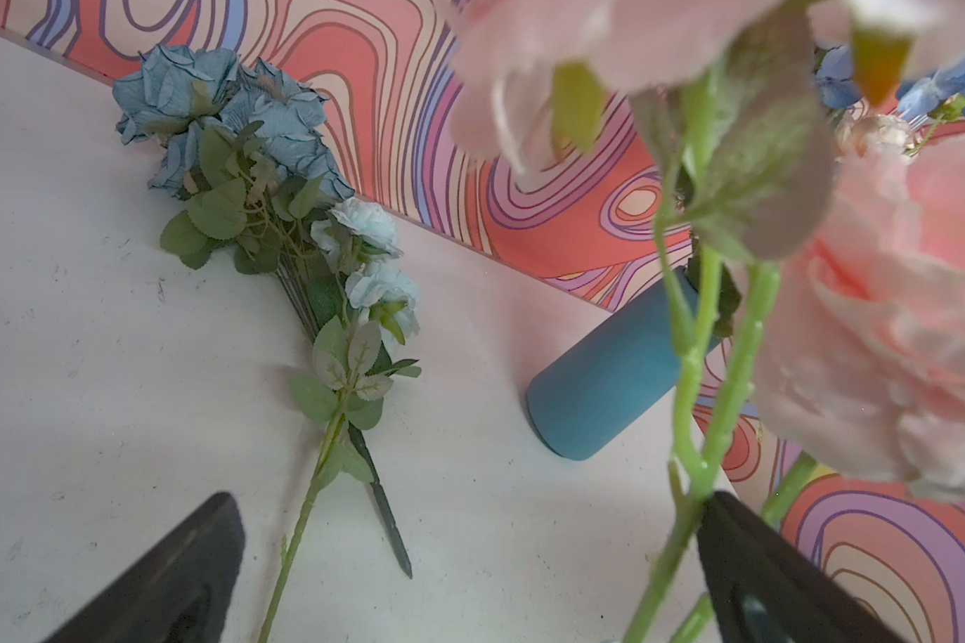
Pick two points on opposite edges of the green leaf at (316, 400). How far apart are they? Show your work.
Actual span ≈ 3.6 cm
Edges: (292, 377), (331, 415)
Span in pixels = √((331 - 292)² + (415 - 377)²) = 54 px
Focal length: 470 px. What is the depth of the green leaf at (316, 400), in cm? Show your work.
Depth = focal length × actual span / span in pixels = 470 × 3.6 / 54 = 31.3 cm
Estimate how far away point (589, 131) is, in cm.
6.5
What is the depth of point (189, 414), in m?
0.299
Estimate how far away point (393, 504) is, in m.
0.350
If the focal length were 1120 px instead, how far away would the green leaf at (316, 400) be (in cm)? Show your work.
Depth = focal length × actual span / span in pixels = 1120 × 3.6 / 54 = 74.7 cm
